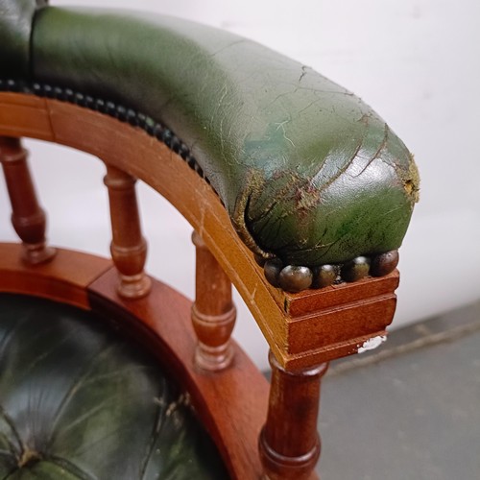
Question: For point (244, 401) and the brass tack located at (295, 278), how much farther from the camera is the first? Use centimetres. Roughly is fine.
Answer: around 21 cm

Question: How much distance lies between the brass tack located at (295, 278) and the turned wooden spindle located at (212, 311), point to point? Use centimetres. Roughly is fine.
Answer: around 20 cm

Question: Which sits further from the lens, point (383, 143) or the turned wooden spindle located at (212, 311)?
Answer: the turned wooden spindle located at (212, 311)

Question: Would you say point (123, 259) sits under 100 cm away from the camera? Write 1 for yes and 0 for no.
Answer: 1

Question: How far does the camera sit from point (140, 152)? Use centimetres. Roughly is fine.
Answer: around 62 cm

